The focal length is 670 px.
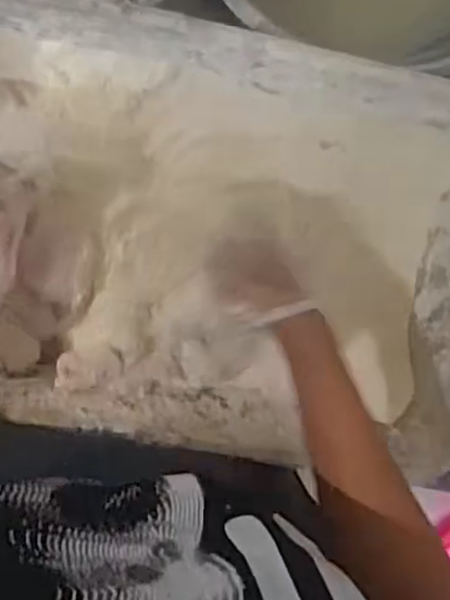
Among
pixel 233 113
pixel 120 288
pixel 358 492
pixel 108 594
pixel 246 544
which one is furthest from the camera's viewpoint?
pixel 233 113

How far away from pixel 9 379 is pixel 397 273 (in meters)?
0.40

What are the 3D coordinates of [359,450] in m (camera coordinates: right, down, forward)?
(0.090, 0.099, 0.482)

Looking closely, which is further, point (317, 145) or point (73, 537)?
point (317, 145)

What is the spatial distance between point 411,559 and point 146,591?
0.19m

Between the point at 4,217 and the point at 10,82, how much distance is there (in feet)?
0.66

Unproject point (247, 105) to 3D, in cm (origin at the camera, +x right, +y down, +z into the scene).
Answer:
(2.1, -18.3, 61.4)

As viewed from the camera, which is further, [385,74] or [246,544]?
[385,74]

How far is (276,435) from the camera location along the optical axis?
1.885 feet

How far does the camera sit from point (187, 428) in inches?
21.89

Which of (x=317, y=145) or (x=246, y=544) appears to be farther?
(x=317, y=145)

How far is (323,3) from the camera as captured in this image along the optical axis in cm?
60.2

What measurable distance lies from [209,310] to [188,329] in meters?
0.03

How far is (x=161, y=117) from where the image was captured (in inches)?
24.14

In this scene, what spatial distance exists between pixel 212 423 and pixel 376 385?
0.19 meters

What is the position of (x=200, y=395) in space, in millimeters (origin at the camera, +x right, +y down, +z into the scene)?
(-23, 83, 623)

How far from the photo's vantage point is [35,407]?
529 mm

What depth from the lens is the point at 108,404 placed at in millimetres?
551

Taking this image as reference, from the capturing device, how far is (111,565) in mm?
351

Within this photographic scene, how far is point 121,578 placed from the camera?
1.131ft

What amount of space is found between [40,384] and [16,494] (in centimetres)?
20.3

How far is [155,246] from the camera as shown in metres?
0.54

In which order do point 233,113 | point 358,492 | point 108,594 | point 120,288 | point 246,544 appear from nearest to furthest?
point 108,594, point 246,544, point 358,492, point 120,288, point 233,113
